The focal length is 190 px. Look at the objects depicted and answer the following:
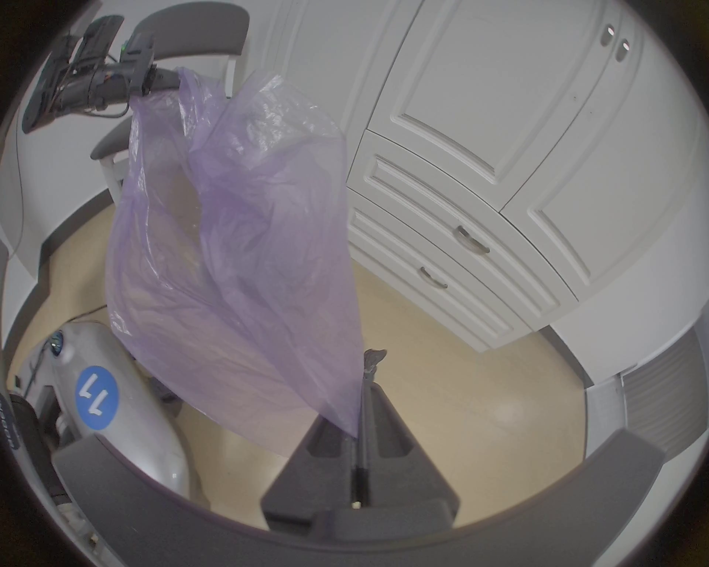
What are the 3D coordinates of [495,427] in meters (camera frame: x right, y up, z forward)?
(0.549, -0.560, 0.530)

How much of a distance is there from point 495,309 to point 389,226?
440 mm

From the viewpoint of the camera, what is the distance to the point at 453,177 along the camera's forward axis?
39.5 cm

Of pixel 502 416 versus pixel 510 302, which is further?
pixel 502 416

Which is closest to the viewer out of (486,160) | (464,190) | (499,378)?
(486,160)

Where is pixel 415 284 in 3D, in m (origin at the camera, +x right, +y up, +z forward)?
(0.217, -0.004, 0.662)

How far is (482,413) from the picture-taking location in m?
0.55

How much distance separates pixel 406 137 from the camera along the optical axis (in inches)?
15.32

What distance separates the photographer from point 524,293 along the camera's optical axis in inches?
17.85

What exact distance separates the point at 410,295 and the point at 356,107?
0.63m

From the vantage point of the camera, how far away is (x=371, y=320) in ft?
2.09

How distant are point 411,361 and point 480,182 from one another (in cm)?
55.5

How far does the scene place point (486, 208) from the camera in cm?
39.5

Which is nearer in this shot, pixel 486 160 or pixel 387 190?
pixel 486 160

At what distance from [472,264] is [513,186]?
0.787ft

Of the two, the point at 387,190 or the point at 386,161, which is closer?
the point at 386,161

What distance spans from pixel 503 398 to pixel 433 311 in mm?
519

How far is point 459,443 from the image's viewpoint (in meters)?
0.47

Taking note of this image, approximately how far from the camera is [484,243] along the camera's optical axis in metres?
0.45

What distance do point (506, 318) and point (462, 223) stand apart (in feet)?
1.19

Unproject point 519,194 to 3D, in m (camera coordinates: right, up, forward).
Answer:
(0.382, 0.205, 0.332)

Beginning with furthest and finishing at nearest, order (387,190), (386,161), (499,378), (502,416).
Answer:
1. (499,378)
2. (502,416)
3. (387,190)
4. (386,161)

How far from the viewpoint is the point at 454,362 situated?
0.65 m
